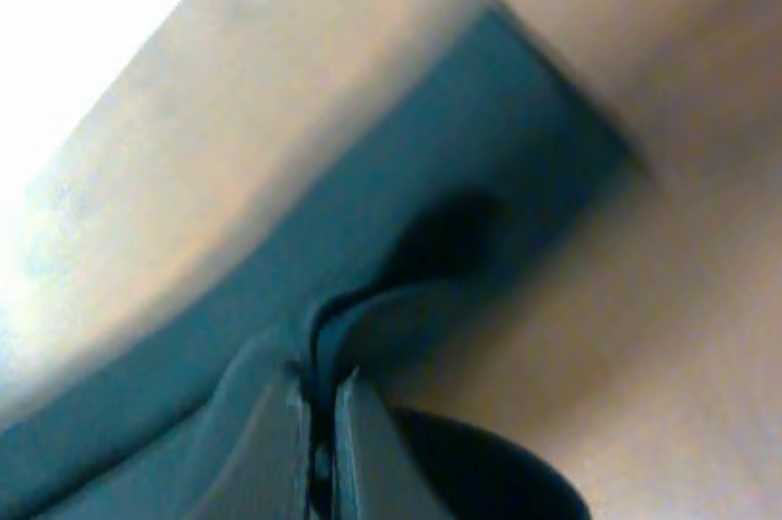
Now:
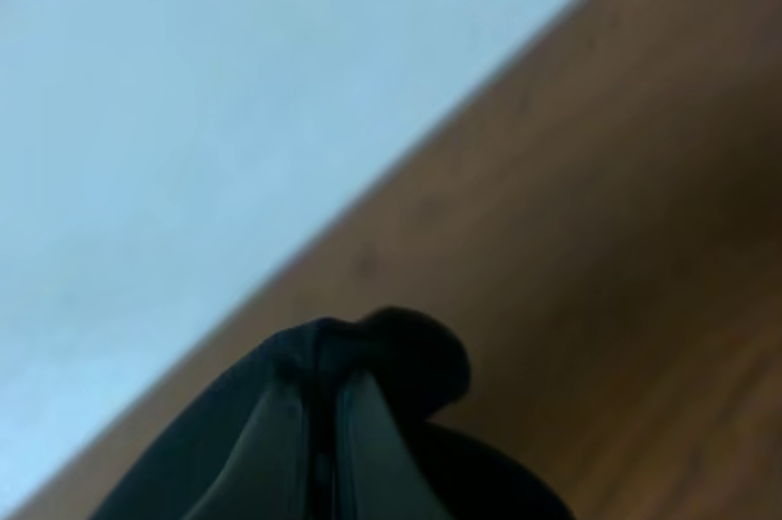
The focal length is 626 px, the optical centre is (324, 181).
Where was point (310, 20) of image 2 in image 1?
out of view
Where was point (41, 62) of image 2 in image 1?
out of view
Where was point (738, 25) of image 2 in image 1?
out of view
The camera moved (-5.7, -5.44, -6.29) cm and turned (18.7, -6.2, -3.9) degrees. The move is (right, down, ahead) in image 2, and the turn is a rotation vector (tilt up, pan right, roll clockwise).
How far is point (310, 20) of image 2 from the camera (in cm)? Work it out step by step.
In image 1: out of view, so can't triangulate
Depth by eye ≈ 48.5 cm
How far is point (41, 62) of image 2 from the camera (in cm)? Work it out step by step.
In image 1: out of view, so can't triangulate
Depth by eye ≈ 47.0 cm
